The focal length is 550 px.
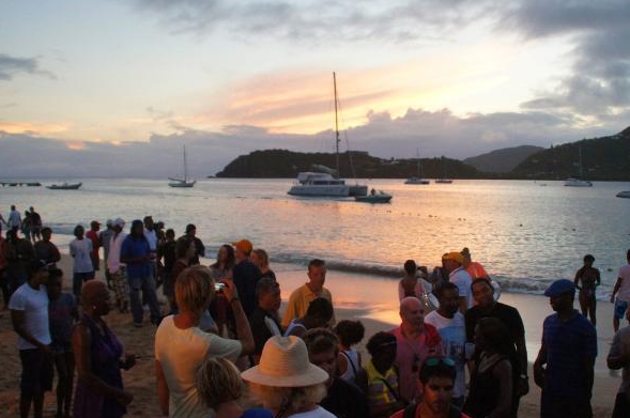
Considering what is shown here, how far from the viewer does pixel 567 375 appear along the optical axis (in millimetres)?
4337

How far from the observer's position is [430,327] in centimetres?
444

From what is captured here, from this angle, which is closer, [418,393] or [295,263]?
[418,393]

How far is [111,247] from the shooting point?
39.1 ft

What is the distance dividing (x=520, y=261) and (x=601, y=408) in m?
22.5

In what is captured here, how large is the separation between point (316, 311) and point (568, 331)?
207 centimetres

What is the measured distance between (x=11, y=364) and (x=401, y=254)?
24396 millimetres

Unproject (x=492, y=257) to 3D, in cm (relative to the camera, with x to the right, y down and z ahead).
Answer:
(994, 270, 3022)

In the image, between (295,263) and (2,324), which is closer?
(2,324)

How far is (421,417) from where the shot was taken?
2.78 m

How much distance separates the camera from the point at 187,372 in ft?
10.6

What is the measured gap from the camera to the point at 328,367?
3.04 meters

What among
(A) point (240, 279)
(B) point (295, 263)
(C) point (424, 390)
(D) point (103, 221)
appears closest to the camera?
(C) point (424, 390)

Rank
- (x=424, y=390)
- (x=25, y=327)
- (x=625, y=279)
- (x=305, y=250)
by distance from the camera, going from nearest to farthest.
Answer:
(x=424, y=390) < (x=25, y=327) < (x=625, y=279) < (x=305, y=250)

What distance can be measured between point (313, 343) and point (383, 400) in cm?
83

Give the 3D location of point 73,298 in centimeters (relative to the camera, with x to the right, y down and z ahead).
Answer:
(-271, 101, 626)

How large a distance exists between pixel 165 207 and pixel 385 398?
79817 mm

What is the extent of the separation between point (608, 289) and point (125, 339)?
16.5m

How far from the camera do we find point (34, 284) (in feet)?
19.0

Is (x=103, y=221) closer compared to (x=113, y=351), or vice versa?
(x=113, y=351)

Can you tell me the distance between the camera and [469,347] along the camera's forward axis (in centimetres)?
477

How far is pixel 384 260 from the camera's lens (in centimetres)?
2809

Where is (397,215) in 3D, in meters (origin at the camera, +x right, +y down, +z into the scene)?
(9.75, 0.80, 64.45)
